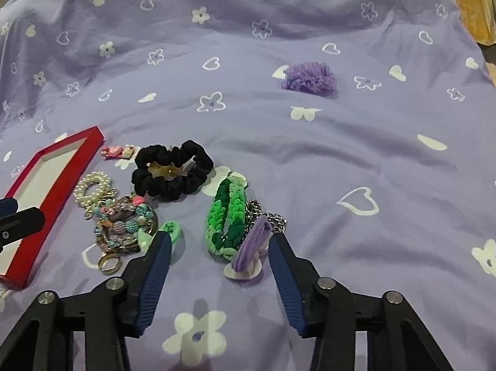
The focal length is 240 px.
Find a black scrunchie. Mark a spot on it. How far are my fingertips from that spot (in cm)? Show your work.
Where the fingertips would meet: pixel (220, 241), depth ≈ 12.9 cm
Black scrunchie: pixel (146, 184), depth ≈ 23.5 cm
Ahead = object depth − fingertip depth = 23.5 − 12.9 = 10.6 cm
Right of the fingertips ≈ -7.3 cm
Down from the fingertips ≈ -2.7 cm
Distance = √(ahead² + right² + down²) = √(10.6² + (-7.3)² + (-2.7)²) = 13.2 cm
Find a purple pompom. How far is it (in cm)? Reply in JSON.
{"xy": [306, 77], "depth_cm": 30.3}
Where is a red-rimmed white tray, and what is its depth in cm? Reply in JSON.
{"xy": [45, 184], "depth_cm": 35.8}
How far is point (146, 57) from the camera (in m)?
0.502
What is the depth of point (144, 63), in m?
0.501
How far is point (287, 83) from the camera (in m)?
0.331
